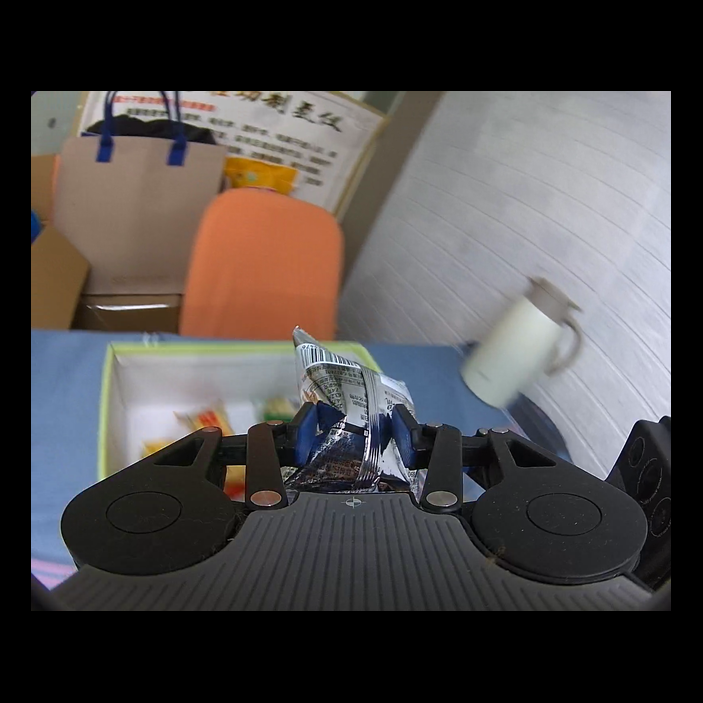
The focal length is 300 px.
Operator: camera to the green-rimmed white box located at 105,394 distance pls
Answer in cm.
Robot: 16.4 cm
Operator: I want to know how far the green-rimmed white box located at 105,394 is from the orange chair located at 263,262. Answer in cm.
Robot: 48.9 cm
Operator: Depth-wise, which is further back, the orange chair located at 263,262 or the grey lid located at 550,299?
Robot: The orange chair
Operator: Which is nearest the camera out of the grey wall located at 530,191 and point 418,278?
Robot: The grey wall located at 530,191
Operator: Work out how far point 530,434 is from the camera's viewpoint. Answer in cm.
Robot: 51.1 cm
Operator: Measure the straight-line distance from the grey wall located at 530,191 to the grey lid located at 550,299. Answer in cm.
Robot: 31.7 cm
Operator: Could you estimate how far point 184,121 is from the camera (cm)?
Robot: 54.8 cm
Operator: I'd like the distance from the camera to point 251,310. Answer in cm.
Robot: 63.2 cm
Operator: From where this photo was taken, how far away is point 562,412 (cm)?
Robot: 51.0 cm
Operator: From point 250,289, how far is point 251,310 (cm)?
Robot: 5.0 cm
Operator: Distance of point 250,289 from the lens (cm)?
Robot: 61.2 cm
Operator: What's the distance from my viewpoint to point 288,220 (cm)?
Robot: 60.1 cm
